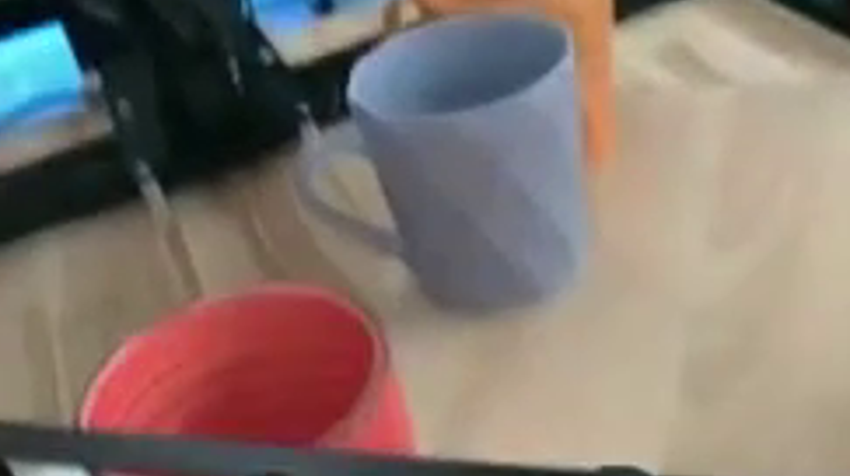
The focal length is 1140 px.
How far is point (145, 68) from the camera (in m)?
0.715
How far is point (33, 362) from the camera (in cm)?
61.1
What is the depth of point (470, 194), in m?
0.426
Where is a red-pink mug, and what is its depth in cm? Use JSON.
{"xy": [264, 369], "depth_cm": 33.1}
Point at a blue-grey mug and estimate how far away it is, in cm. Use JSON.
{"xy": [505, 253], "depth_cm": 44.5}
